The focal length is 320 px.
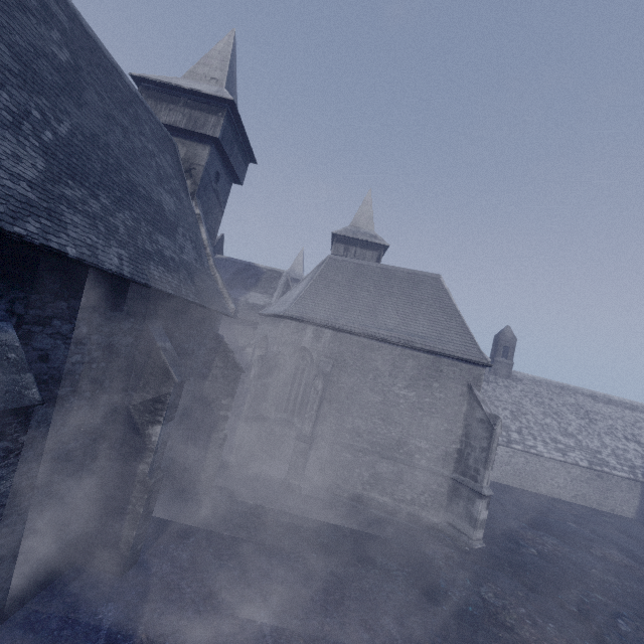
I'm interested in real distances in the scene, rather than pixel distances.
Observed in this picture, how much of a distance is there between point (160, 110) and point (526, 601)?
74.6 feet

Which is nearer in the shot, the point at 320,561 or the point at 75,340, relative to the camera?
the point at 75,340

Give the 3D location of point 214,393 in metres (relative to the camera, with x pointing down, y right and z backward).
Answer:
(2.85, -4.25, -12.77)

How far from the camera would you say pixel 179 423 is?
11.7 meters

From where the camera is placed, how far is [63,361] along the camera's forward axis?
5.98 metres

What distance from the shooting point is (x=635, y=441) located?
1066 inches

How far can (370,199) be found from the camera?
87.2 ft

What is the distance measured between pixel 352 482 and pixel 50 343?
13.2 m

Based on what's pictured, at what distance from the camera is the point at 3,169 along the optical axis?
449 cm

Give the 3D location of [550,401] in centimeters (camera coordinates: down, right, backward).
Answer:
(724, 2071, -2912)

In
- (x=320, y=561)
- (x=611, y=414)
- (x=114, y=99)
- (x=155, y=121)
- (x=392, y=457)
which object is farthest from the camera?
(x=611, y=414)

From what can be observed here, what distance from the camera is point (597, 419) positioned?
1119 inches

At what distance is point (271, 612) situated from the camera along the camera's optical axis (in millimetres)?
7812

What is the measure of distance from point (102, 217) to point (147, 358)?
3.48 m

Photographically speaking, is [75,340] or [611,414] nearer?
[75,340]

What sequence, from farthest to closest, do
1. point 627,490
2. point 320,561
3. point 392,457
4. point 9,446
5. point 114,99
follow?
1. point 627,490
2. point 392,457
3. point 320,561
4. point 114,99
5. point 9,446

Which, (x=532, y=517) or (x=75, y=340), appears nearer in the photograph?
(x=75, y=340)

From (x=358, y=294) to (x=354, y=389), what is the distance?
5.31m

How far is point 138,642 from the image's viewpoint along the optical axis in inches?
250

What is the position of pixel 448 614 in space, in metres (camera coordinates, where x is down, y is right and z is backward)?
(8.40, 3.63, -9.26)

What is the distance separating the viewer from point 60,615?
6484mm

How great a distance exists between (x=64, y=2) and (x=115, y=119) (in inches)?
100

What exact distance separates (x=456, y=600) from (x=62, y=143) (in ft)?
51.1
